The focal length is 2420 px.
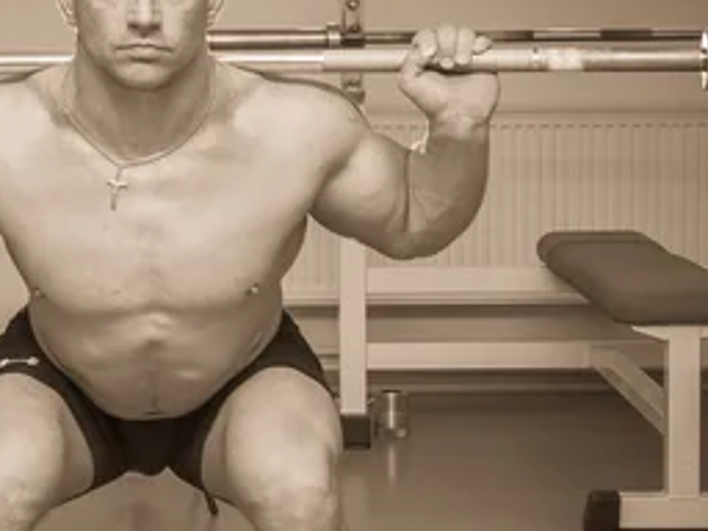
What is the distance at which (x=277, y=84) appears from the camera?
2.96 m

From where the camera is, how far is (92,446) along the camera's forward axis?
2967 mm

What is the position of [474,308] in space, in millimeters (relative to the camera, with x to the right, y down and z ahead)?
(307, 110, 6243)

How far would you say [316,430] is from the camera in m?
2.84

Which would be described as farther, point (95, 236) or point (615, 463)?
point (615, 463)

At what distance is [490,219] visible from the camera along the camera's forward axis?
6.08 metres

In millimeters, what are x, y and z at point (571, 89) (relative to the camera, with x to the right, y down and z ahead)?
(543, -441, 6137)

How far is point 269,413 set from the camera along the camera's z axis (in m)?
2.85

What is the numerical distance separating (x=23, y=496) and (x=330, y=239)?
130 inches

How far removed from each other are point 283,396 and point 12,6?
11.1 feet

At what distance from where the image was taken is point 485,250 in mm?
6097

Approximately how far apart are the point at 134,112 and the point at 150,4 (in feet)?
0.52

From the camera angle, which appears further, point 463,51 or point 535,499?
point 535,499

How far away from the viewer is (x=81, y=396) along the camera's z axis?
299cm

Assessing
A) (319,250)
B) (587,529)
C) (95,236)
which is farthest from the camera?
(319,250)

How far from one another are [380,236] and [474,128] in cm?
19

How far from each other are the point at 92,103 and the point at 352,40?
2336 mm

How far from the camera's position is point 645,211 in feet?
20.0

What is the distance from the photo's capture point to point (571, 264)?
5.33m

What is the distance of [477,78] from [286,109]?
0.23 m

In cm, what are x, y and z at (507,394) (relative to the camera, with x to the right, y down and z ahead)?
(39, 33, 627)

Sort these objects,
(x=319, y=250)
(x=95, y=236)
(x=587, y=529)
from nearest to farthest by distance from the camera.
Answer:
(x=95, y=236) < (x=587, y=529) < (x=319, y=250)
